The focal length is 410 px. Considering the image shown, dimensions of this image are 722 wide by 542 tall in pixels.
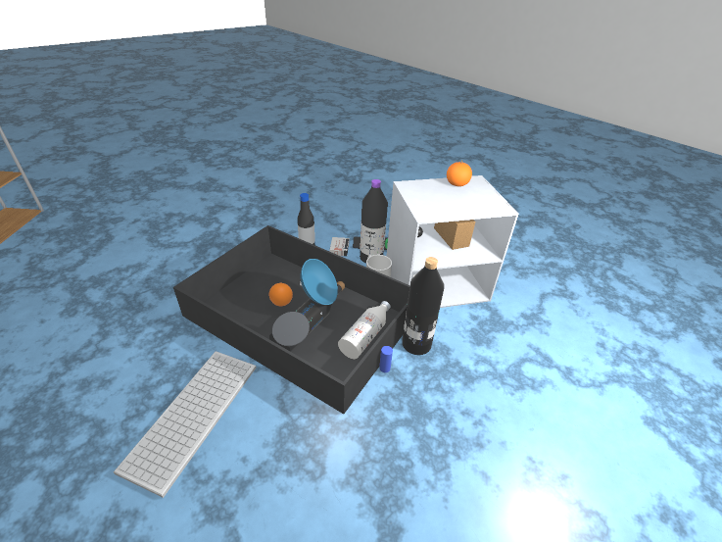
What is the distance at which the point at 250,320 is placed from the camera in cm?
126.1

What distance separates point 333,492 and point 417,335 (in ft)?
1.445

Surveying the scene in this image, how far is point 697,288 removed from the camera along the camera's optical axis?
145.6cm

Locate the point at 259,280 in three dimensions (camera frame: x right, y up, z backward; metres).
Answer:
(-0.348, -0.033, -1.402)

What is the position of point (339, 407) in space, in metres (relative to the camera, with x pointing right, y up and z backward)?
(-0.054, -0.337, -1.023)

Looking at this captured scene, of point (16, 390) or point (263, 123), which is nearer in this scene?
point (16, 390)

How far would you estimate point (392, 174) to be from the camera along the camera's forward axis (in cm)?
205.9

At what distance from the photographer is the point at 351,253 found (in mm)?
1544

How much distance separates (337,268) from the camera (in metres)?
1.361

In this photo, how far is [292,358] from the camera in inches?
40.23

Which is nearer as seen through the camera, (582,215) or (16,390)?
(16,390)

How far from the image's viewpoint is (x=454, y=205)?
3.858 ft

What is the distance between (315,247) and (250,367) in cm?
44.7

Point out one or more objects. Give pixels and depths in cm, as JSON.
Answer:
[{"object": "keyboard", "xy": [184, 424], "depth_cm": 97.7}, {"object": "box", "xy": [339, 246], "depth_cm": 153.1}, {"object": "bottle", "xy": [363, 330], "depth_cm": 115.4}]

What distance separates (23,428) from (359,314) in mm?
885

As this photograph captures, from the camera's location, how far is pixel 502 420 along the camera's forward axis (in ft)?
3.388

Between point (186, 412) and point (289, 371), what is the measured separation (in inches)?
10.23

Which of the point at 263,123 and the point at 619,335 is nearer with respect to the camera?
the point at 619,335
